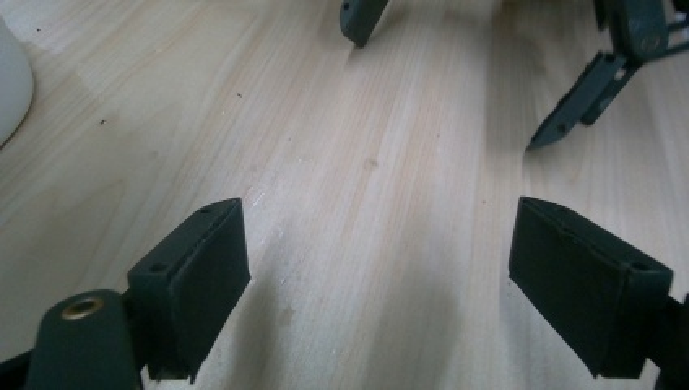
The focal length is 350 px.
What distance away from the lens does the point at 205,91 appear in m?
0.156

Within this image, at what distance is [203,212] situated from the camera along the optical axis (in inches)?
3.34

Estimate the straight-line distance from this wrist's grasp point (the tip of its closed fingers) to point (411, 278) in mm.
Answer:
25

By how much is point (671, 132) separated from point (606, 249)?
5.68 inches

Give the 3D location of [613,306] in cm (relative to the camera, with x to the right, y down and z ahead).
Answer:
(4.9, 2.0, 6.4)

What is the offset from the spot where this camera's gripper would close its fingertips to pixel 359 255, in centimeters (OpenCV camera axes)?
(-0.4, 1.4, 0.9)

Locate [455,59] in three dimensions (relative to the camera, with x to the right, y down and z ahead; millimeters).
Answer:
(56, -69, 178)

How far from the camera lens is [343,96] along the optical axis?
0.159 m

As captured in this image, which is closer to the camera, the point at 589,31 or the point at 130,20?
the point at 130,20

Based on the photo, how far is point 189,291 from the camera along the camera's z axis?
65mm

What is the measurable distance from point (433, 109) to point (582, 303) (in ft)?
0.351

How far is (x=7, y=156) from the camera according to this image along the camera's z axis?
13.2cm

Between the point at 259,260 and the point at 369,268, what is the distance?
0.037 m

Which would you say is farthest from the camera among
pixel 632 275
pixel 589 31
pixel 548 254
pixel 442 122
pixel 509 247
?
pixel 589 31

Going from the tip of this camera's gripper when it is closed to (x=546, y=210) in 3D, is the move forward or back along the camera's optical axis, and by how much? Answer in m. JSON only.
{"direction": "back", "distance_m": 0.028}

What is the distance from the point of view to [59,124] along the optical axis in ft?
0.463

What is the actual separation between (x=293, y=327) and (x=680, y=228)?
5.98 inches

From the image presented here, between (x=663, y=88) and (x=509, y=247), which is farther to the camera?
(x=663, y=88)

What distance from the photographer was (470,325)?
0.369 ft

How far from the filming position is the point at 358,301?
4.50 inches

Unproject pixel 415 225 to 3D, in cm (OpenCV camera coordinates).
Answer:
(2.6, 1.1, 12.9)

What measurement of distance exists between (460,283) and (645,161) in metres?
0.107

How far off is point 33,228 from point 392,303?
124 millimetres

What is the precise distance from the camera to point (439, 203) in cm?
13.5

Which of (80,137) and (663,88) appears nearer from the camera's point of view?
(80,137)

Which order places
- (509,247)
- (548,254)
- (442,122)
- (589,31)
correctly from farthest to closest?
(589,31) > (442,122) > (509,247) > (548,254)

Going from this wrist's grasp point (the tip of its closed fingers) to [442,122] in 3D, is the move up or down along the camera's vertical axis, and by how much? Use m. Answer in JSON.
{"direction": "up", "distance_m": 0.039}
